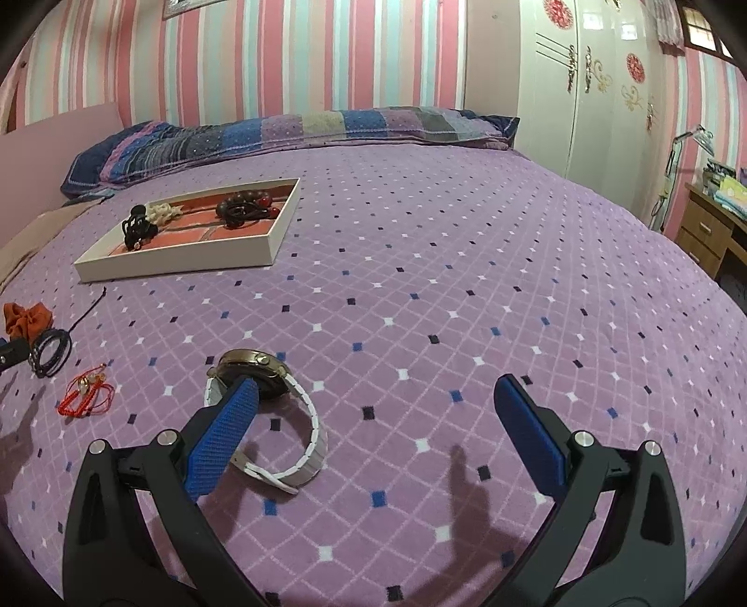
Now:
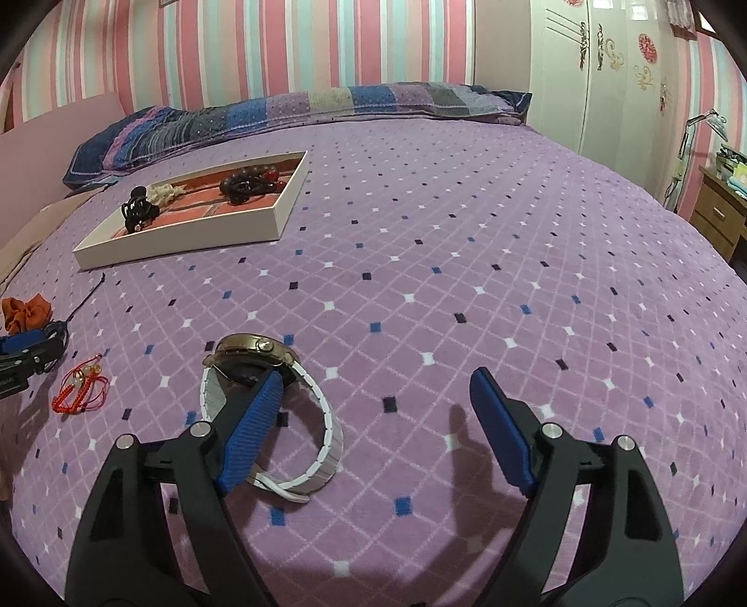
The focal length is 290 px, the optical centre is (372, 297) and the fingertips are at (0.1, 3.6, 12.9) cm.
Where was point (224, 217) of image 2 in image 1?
[220, 242]
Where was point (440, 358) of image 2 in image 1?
[414, 374]
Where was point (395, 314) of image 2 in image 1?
[376, 335]
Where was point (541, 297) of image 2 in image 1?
[511, 320]
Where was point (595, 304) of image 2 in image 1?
[565, 325]
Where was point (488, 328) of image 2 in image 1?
[459, 348]
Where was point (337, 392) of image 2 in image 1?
[323, 402]
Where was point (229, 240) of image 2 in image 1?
[225, 264]
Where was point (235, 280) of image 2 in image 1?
[231, 301]
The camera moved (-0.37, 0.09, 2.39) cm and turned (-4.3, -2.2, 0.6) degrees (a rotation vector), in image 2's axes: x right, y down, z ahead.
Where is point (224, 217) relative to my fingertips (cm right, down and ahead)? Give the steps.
In image 1: (220, 242)
Lens distortion: too large to triangulate
Estimated depth ≈ 24.2 cm
Right of the camera ≈ -14.1 cm
Down from the camera ≈ -7.6 cm
Offset = (right, down, depth) − fingertips = (-14.1, -7.6, 24.2) − (0.1, 3.6, 12.9) = (-14.2, -11.2, 11.3) cm
If I closed now, would that point be between the fingertips? no
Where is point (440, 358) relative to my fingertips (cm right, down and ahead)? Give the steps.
In image 1: (414, 374)
Lens distortion: small
Corrected for the turn = (414, 374) rotated by (4.3, 2.2, -0.6) degrees = (425, 351)
Disparity in x = 425 − 440 = -15 px
Pixels from centre = 425 − 372 = 53 px
Depth = (focal length × move right − pixels from centre × move ahead) / disparity = (290 × (-0.37) − 53 × 2.39) / (-15) = (-107.3 − 126.67) / (-15) = -233.97 / (-15) = 15.6 cm
Right of the camera ≈ 3.8 cm
Down from the camera ≈ 3.4 cm
Offset = (right, down, depth) − fingertips = (3.8, 3.4, 15.6) − (0.1, 3.6, 12.9) = (3.7, -0.2, 2.7) cm
If I closed now, would that point be between the fingertips? no
